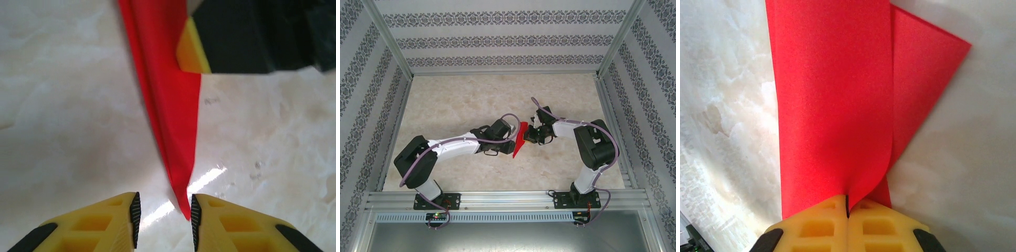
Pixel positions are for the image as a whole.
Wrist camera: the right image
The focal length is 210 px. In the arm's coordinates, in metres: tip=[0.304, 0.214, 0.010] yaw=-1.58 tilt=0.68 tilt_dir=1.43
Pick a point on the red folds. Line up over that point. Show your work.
Red folds: at (832, 105)
Spot straight below the gripper: (852, 203)
Gap right in the image ~ -0.005 m
Gap up in the image ~ 0.047 m
Image right, in the arm's axes = (cos(yaw), sin(yaw)) = (cos(-1.58), sin(-1.58)) = (-0.009, -1.000)
Image up, in the arm's axes = (-sin(yaw), cos(yaw)) = (1.000, -0.009)
Move = gap right * image right + gap up * image up = -0.005 * (-0.009, -1.000) + 0.047 * (1.000, -0.009) = (0.047, 0.005) m
Target = tip + move = (0.304, 0.214) + (0.047, 0.005) = (0.351, 0.219) m
Length of the move = sqrt(0.047**2 + 0.005**2) = 0.047 m
Already lined up (within 0.02 m)? 0.047 >= 0.02, so no
